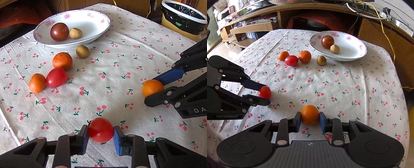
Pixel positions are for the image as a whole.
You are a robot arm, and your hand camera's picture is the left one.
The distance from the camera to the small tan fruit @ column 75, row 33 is 28 centimetres.
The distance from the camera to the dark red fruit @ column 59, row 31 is 27 centimetres.
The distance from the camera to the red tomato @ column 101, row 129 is 14 centimetres.
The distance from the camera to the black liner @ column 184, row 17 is 47 centimetres.
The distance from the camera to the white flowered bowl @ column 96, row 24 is 33 centimetres.
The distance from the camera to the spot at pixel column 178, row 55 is 27 centimetres.
